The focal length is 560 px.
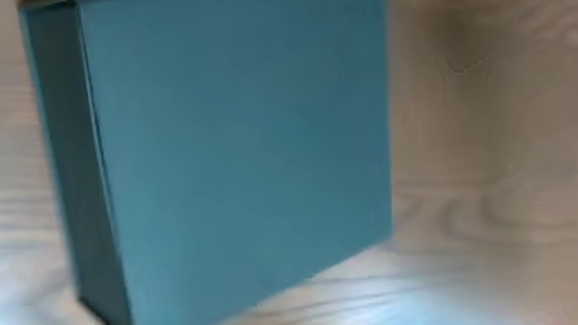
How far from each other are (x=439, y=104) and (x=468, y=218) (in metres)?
0.147

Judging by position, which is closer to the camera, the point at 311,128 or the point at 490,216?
the point at 311,128

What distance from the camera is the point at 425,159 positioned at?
1.843 ft

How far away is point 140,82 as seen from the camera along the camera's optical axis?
0.247 m

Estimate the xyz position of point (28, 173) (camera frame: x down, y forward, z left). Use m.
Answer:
(0.006, 0.297, 0.147)

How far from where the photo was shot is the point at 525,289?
2.518ft

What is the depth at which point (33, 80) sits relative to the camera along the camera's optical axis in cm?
29.0

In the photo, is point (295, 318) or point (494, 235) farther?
point (494, 235)

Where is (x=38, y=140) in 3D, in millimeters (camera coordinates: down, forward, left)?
(-12, 298, 141)

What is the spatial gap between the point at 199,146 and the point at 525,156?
0.530 metres

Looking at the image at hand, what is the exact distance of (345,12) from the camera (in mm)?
331

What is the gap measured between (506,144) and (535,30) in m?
0.128

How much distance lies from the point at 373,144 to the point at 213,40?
141mm

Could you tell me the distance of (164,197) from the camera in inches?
10.48

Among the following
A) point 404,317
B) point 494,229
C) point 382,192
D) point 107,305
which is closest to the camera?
point 107,305

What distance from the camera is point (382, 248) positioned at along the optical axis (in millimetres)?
538

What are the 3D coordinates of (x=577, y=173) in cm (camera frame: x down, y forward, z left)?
(1.6, 80.9, -37.9)

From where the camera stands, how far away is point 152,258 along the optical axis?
0.874 feet

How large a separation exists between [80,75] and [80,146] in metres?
0.038

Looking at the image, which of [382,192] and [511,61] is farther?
[511,61]

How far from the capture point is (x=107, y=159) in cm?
24.2

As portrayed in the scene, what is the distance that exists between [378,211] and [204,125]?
157mm

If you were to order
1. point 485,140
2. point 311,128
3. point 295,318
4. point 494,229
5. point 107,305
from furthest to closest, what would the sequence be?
point 494,229, point 485,140, point 295,318, point 311,128, point 107,305
